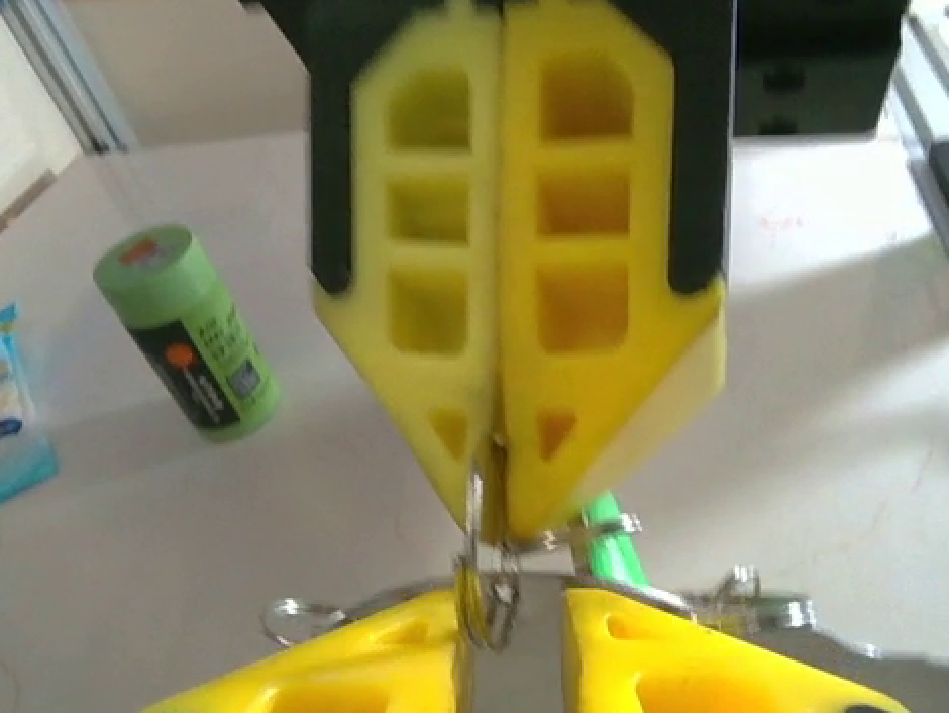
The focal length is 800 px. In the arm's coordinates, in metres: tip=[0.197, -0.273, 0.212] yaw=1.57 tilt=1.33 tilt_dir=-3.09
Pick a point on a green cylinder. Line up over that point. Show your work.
Green cylinder: pixel (160, 281)
Going straight down, the gripper lands: below the picture
Gap right in the picture ≈ -0.181 m
Gap up in the picture ≈ 0.242 m
Picture right, in the arm's axes = (cos(yaw), sin(yaw)) = (cos(1.57), sin(1.57)) = (0.001, 1.000)
Picture up, in the arm's axes = (-sin(yaw), cos(yaw)) = (-1.000, 0.001)
Move = gap right · picture right + gap up · picture up = -0.181 · (0.001, 1.000) + 0.242 · (-1.000, 0.001) = (-0.242, -0.181) m
Target = tip + move = (0.197, -0.273) + (-0.242, -0.181) = (-0.045, -0.454) m
Distance to move = √((-0.242)² + (-0.181)²) = 0.302 m
Lined up to begin with (within 0.02 m)? 0.302 ≥ 0.02, so no
